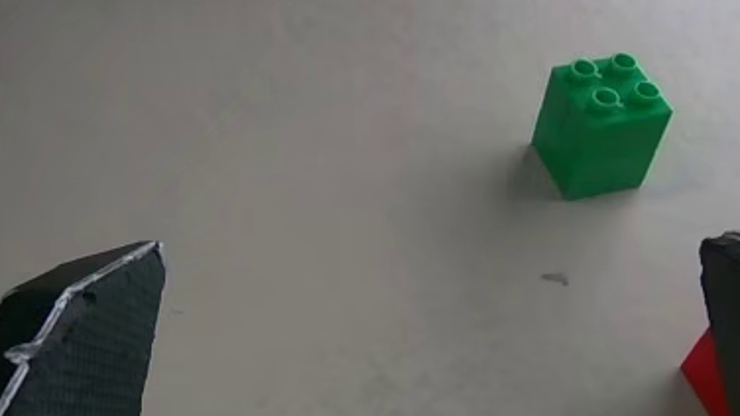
Question: The green cube: how wide? I need it in centimeters. Roughly is fine. Digits only.
Answer: 5

Question: Give me the depth of the green cube. I need it in centimeters. Roughly is fine. Digits only.
Answer: 25

